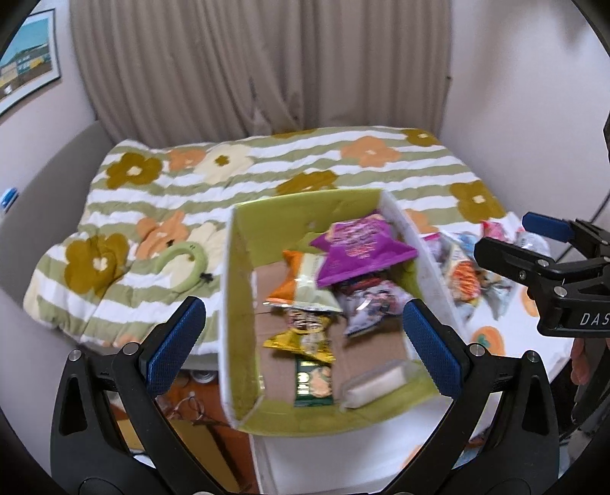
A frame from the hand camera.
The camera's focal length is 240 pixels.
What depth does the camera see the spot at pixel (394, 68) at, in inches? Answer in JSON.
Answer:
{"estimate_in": 41.3}
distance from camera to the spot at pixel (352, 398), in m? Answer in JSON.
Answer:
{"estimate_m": 0.209}
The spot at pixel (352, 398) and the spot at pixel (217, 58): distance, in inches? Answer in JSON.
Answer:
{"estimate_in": 53.2}
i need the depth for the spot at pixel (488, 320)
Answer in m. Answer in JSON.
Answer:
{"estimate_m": 0.307}
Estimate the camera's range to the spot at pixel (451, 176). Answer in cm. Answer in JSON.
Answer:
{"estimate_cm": 88.6}
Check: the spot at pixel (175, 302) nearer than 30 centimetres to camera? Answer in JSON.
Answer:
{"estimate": false}
